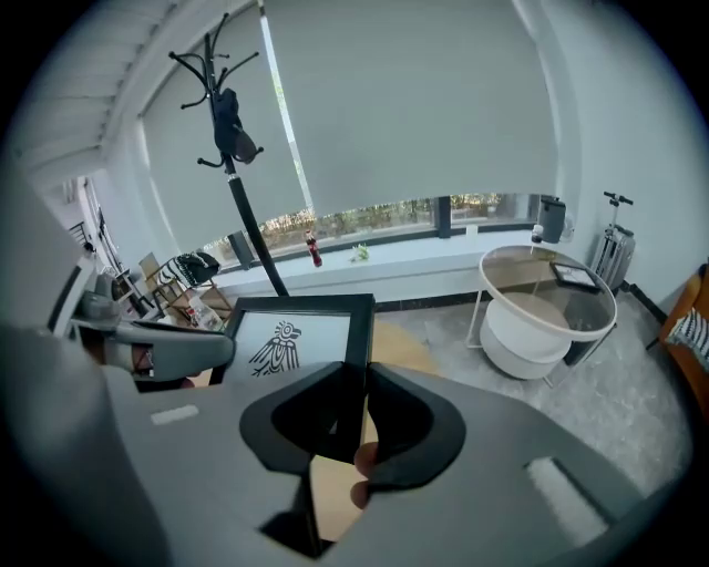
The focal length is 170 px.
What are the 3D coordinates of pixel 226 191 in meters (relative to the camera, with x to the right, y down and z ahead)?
(-0.976, -0.674, 0.972)

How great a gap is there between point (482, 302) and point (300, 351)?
1.247 meters

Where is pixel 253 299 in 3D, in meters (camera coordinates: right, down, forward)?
(-0.103, 0.018, 0.149)

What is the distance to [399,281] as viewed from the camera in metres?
0.986

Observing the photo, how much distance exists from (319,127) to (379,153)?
373 millimetres

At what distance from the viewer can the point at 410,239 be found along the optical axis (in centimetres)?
112.0

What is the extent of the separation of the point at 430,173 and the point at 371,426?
110.2cm

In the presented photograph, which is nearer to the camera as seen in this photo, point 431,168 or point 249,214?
point 249,214

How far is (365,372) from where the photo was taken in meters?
0.103

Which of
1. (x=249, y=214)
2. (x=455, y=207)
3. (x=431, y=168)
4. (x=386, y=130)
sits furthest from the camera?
(x=455, y=207)

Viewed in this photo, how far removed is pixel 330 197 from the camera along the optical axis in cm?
95.6

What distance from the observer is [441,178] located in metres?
0.808

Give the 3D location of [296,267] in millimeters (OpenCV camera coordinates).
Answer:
(-439, -100, 1160)

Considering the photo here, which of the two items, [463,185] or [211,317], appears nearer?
[211,317]

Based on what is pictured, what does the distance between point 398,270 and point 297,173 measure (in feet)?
2.788

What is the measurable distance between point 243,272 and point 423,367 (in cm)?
161.8

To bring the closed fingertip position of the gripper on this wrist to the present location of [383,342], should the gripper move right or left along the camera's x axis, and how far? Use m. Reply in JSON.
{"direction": "right", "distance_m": 0.073}

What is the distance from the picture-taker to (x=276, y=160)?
33.42 inches

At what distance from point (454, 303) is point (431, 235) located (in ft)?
1.635

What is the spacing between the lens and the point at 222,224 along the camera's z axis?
1.125 meters

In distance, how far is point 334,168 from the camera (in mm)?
861

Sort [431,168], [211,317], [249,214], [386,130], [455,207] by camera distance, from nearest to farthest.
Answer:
[211,317], [249,214], [386,130], [431,168], [455,207]

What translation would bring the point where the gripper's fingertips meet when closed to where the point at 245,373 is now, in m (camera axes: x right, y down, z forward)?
(-0.091, 0.028, 0.013)

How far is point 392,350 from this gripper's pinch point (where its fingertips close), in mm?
307

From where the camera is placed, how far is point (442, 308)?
1.052 meters

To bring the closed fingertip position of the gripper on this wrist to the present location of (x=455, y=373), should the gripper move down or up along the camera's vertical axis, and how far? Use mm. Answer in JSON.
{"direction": "down", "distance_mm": 392}

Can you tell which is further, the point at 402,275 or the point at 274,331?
the point at 402,275
